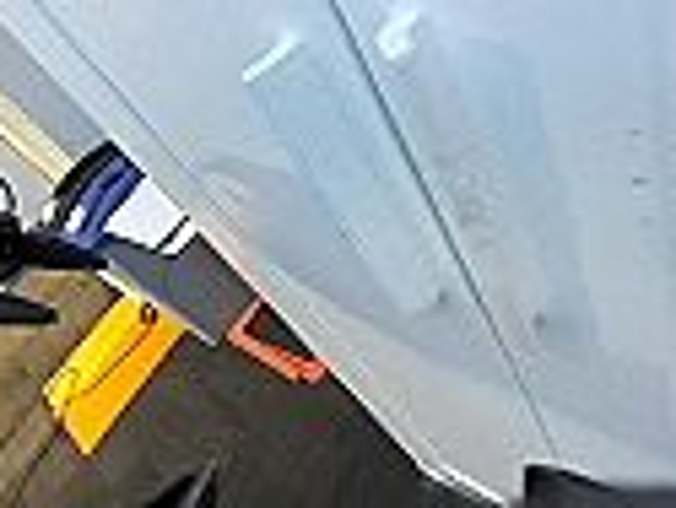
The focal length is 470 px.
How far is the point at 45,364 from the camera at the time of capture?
2191mm

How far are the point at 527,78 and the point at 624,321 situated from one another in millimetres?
148

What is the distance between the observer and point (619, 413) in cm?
33.9

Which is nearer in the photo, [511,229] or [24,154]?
[511,229]

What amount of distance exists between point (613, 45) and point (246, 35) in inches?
6.57

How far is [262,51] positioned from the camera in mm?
246

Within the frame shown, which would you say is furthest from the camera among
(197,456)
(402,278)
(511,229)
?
(197,456)

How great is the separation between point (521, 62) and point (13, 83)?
1.803m

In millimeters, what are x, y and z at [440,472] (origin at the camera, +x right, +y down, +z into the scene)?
(221, 477, 1045)

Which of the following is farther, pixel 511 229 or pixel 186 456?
pixel 186 456

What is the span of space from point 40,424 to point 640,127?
2.344m

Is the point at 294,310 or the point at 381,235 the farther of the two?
the point at 294,310

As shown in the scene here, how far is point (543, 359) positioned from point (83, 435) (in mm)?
1903

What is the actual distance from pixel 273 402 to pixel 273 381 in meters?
0.077

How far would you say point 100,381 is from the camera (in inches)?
74.24

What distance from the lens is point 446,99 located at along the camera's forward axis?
0.627 ft

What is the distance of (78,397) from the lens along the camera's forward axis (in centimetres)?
190.1

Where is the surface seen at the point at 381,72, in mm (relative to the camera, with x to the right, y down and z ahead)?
(19, -80, 211)

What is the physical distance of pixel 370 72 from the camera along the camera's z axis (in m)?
0.217

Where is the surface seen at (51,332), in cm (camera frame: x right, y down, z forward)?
(-151.2, 41.5, 236.3)

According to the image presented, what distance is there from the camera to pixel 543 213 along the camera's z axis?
0.749ft

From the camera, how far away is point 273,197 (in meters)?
0.388

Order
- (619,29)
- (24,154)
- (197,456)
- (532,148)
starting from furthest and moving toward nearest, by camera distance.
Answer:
1. (24,154)
2. (197,456)
3. (532,148)
4. (619,29)
